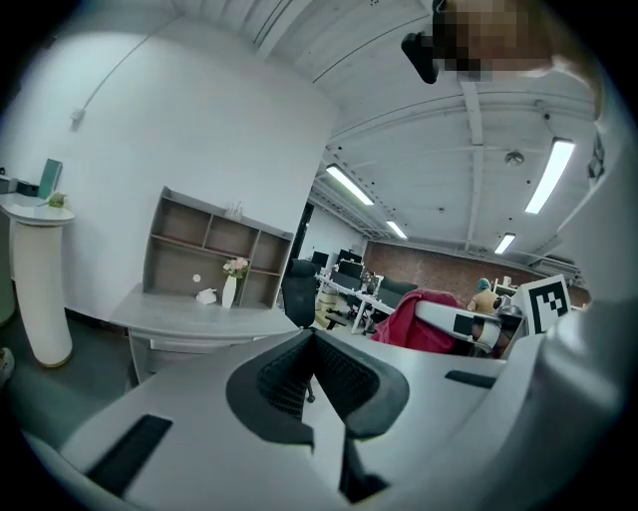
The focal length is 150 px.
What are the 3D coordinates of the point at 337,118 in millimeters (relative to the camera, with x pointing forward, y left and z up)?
(1487, -236, 1727)

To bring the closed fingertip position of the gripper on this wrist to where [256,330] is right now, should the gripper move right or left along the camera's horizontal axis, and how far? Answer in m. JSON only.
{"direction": "left", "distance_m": 0.359}

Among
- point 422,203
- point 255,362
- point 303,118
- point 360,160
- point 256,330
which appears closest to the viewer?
point 255,362

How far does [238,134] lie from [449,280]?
6324 mm

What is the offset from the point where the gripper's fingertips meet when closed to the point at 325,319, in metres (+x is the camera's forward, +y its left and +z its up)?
(2.686, -0.127, -1.190)

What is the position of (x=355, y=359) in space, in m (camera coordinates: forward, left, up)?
(0.067, -0.019, -0.053)

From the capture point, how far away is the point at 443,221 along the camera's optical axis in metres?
3.105

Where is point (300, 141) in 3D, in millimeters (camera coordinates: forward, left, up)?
(1114, 156, 996)

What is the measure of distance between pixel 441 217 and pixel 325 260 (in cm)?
322.4

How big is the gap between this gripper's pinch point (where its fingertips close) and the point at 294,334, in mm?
28

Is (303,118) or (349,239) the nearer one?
(303,118)

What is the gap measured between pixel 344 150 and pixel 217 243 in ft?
7.408

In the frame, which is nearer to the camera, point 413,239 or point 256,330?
point 256,330

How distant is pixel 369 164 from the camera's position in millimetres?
2242

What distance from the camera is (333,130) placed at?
5.624ft

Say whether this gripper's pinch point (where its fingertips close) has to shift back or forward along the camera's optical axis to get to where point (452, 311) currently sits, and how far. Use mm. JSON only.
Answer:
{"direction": "forward", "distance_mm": 19}

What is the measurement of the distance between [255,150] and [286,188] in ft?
1.218

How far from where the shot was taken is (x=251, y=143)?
34.55 inches

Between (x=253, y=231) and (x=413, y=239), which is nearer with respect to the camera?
(x=253, y=231)

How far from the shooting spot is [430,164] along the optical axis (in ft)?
5.512

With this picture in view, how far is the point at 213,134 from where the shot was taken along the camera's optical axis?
70.4cm

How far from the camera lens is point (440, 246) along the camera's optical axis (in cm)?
438.3

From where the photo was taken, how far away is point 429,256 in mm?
4765

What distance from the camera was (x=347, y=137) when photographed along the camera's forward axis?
1.780 m

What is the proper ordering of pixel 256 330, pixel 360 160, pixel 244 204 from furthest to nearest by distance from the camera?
pixel 360 160
pixel 244 204
pixel 256 330

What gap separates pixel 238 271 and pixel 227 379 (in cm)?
95.3

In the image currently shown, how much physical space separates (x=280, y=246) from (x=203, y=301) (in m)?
0.693
